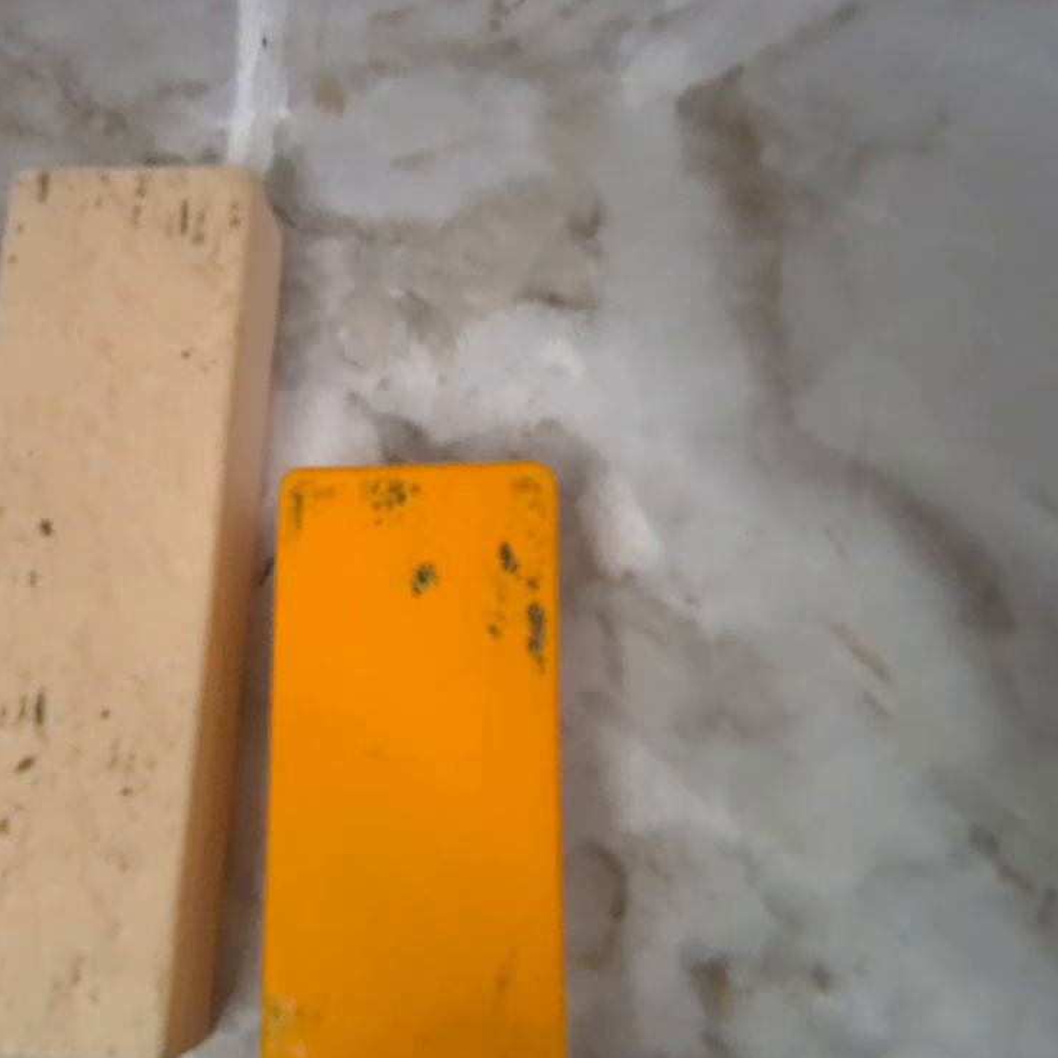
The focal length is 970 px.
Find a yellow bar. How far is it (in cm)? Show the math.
Pixel: (411, 896)
Edge pixels: (265, 971), (562, 971)
Span in pixels = 562 - 265 = 297 px
True span ~ 2.7 cm
Depth = focal length * true span / span in pixels = 970 * 2.7 / 297 = 8.8 cm
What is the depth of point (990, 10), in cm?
11.7
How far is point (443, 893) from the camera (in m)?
0.09
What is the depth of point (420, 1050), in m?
0.09
